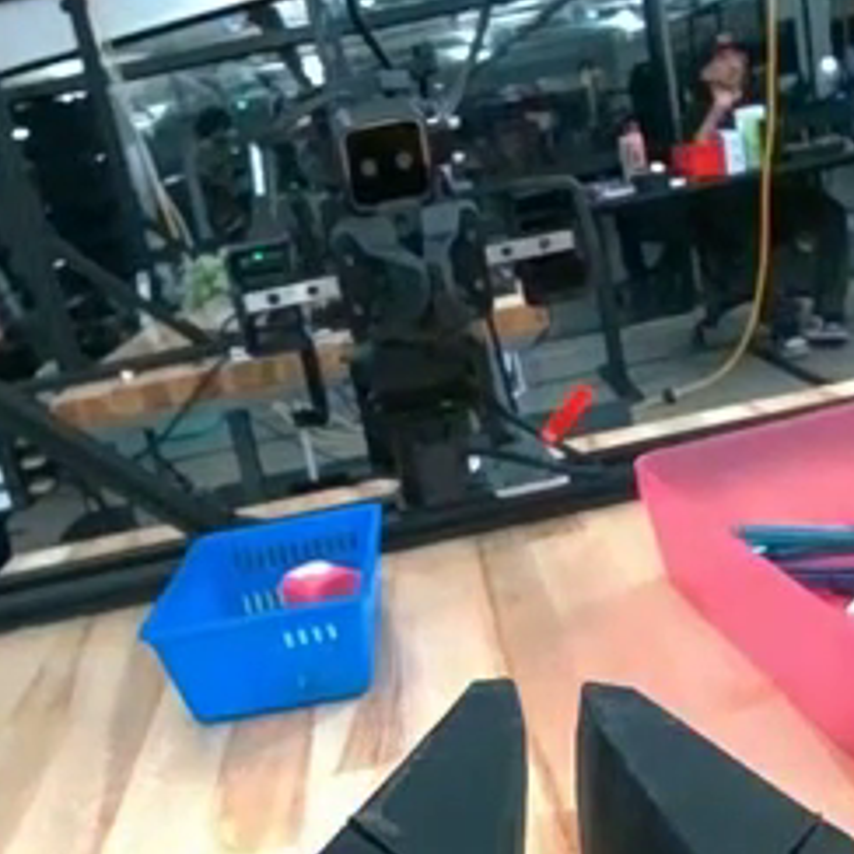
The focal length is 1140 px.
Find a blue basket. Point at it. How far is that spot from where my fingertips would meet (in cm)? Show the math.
Where the fingertips would meet: at (567, 744), depth: about 10.9 cm
Blue basket: at (260, 659), depth: about 55.2 cm
Forward = object depth - fingertip depth = 55.2 - 10.9 = 44.3 cm
Right of the fingertips: about -10.5 cm
Down from the fingertips: about 3.5 cm
Distance = sqrt(forward^2 + right^2 + down^2) = sqrt(44.3^2 + (-10.5)^2 + 3.5^2) = 45.7 cm
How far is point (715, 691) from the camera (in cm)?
50.0
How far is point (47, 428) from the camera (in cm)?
72.2
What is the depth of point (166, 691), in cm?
62.1
